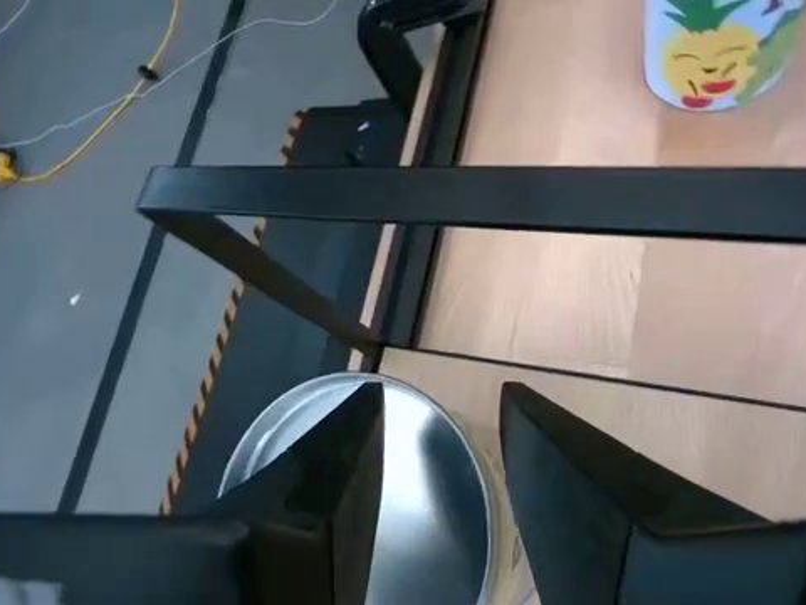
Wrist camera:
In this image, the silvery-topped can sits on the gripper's right.
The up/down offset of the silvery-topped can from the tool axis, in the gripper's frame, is 8.2 centimeters up.
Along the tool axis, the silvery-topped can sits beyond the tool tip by 14.6 centimeters.
